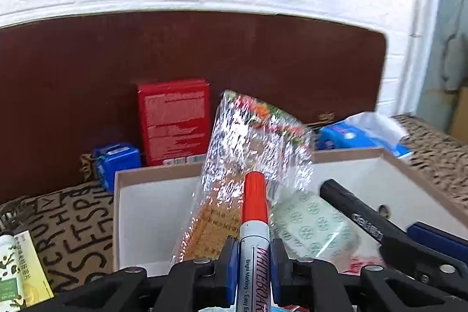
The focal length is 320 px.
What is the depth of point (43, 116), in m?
0.354
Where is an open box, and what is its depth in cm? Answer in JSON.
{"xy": [156, 175], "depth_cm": 25.8}
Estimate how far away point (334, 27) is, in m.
0.565
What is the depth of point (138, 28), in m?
0.379
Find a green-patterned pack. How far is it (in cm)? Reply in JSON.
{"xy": [308, 230], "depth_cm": 27.3}
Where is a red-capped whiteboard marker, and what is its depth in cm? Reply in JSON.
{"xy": [254, 251], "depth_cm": 13.5}
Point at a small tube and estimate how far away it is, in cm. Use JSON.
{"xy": [7, 280], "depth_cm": 21.5}
